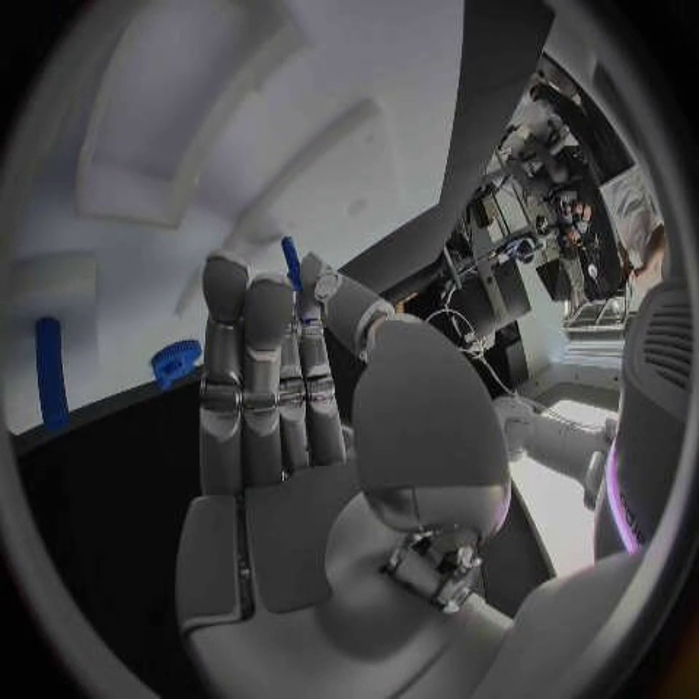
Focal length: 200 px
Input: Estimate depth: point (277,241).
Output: Approx. 5.1 inches.
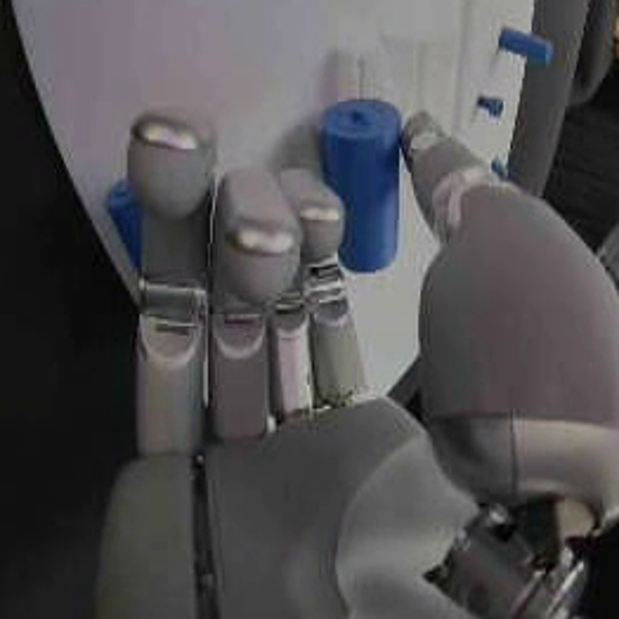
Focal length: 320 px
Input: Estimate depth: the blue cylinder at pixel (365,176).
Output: Approx. 5.2 inches.
